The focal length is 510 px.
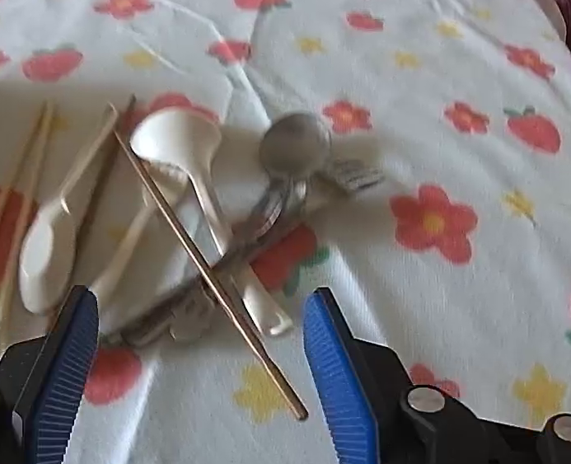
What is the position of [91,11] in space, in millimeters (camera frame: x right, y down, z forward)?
(-173, -201, 407)

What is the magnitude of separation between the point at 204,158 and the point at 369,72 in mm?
169

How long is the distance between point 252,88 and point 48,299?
205mm

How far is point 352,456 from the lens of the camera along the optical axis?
0.081 meters

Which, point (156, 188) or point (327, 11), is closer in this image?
point (156, 188)

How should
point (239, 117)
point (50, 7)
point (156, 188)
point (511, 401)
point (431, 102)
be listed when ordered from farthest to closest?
point (50, 7) > point (431, 102) > point (239, 117) > point (156, 188) > point (511, 401)

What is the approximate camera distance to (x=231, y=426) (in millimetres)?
208

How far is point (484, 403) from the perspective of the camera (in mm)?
225

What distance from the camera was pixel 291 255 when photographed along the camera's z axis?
10.52 inches

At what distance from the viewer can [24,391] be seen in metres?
0.073

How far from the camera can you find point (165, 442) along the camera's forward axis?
20.0 cm

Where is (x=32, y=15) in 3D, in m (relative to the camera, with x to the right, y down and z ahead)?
(-0.231, -0.200, 0.398)

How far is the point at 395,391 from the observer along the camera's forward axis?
0.085m

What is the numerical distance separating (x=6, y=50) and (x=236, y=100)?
210 mm

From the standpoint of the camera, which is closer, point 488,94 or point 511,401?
point 511,401

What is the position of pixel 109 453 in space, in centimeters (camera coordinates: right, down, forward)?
(-7.0, 9.7, 19.3)

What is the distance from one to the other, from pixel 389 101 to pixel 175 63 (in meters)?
0.162

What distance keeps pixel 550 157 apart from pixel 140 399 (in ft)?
1.036

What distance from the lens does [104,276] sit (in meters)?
0.240

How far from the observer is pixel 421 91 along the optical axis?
14.49 inches

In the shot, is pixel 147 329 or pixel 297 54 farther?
pixel 297 54

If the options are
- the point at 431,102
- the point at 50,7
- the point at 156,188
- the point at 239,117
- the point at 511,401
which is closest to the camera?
the point at 511,401

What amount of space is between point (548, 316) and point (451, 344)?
0.219 ft
